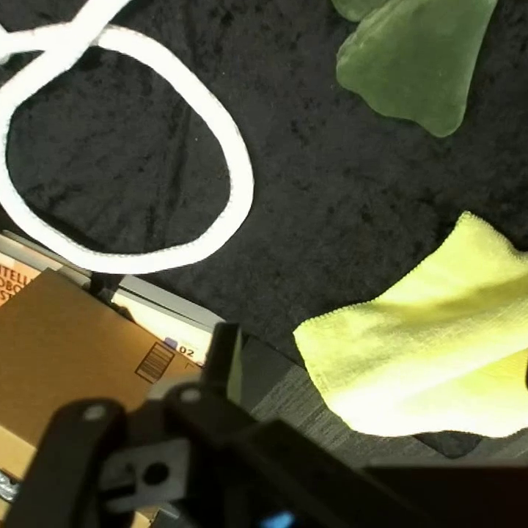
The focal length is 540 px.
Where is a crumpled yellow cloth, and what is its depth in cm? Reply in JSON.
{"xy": [438, 329], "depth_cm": 28.3}
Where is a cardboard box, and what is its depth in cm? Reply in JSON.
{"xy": [56, 345], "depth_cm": 77.2}
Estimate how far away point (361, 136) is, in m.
0.301
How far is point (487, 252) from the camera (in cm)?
29.8
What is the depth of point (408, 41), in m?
0.233
